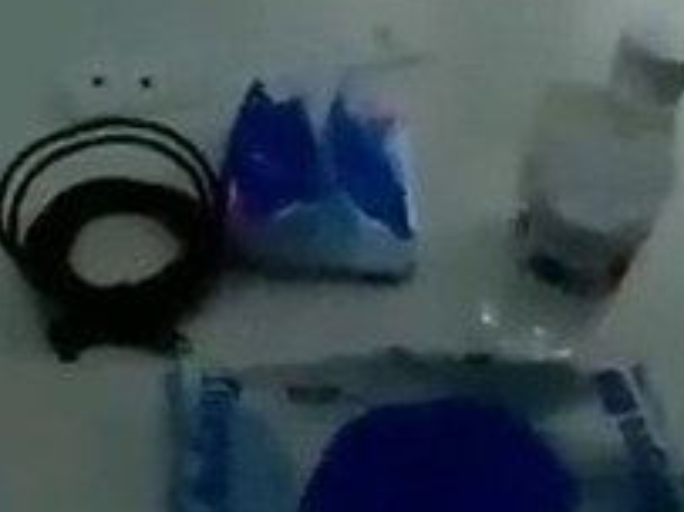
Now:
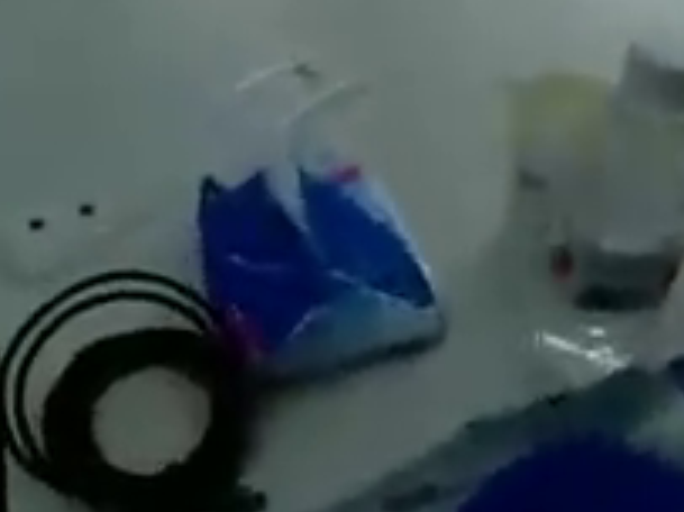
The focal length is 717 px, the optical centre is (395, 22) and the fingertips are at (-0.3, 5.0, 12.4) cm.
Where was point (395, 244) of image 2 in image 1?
[396, 188]
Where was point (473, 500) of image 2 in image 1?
[367, 417]
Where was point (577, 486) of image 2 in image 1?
[468, 447]
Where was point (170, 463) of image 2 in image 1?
[122, 282]
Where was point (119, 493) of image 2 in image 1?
[69, 292]
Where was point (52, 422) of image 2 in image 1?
[39, 225]
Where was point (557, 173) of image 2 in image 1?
[548, 154]
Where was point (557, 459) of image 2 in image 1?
[460, 416]
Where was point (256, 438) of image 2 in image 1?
[208, 300]
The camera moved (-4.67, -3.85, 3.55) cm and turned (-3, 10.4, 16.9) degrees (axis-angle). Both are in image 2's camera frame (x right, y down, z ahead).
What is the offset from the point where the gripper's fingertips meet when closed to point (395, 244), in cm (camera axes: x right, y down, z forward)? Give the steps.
Match in image 1: (396, 188)
Lens distortion: small
With the camera's turn undone = (396, 188) rotated by (3, -10.4, -16.9) degrees = (310, 162)
Parallax in x = 310 − 395 = -85 px
Pixels from centre = 310 − 395 = -85 px
Depth = (focal length × move right − pixels from centre × move ahead) ÷ parallax = (717 × (-4.67) − (-85) × 3.55) ÷ (-85) = (-3348.39 − (-301.75)) ÷ (-85) = -3046.64 ÷ (-85) = 35.8 cm
Right of the camera ≈ 0.0 cm
Down from the camera ≈ 11.4 cm
From the fingertips = (right, down, depth) − fingertips = (0.0, 11.4, 35.8) − (-0.3, 5.0, 12.4) = (0.3, 6.4, 23.4) cm
Would closing now pinch that exact spot? no
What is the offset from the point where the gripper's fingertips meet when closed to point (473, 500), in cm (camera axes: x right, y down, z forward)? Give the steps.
Match in image 1: (367, 417)
Lens distortion: significant, but it mostly cancels in the depth
With the camera's turn undone = (367, 417) rotated by (3, -10.4, -16.9) degrees = (349, 383)
Parallax in x = 349 − 473 = -124 px
Pixels from centre = 349 − 395 = -46 px
Depth = (focal length × move right − pixels from centre × move ahead) ÷ parallax = (717 × (-4.67) − (-46) × 3.55) ÷ (-124) = (-3348.39 − (-163.3)) ÷ (-124) = -3185.09 ÷ (-124) = 25.7 cm
Right of the camera ≈ 3.4 cm
Down from the camera ≈ 20.5 cm
From the fingertips = (right, down, depth) − fingertips = (3.4, 20.5, 25.7) − (-0.3, 5.0, 12.4) = (3.7, 15.5, 13.3) cm
Would closing now pinch that exact spot? no
